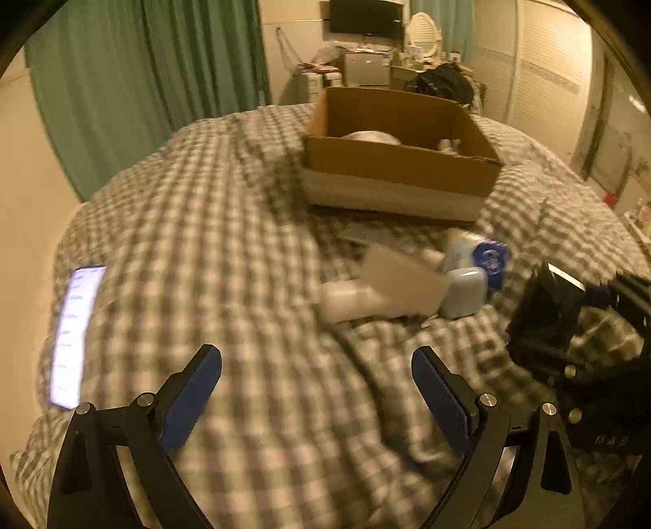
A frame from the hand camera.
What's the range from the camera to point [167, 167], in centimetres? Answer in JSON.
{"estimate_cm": 22.7}
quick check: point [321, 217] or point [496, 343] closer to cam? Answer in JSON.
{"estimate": "point [496, 343]"}
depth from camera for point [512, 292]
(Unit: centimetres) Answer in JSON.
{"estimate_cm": 19.5}
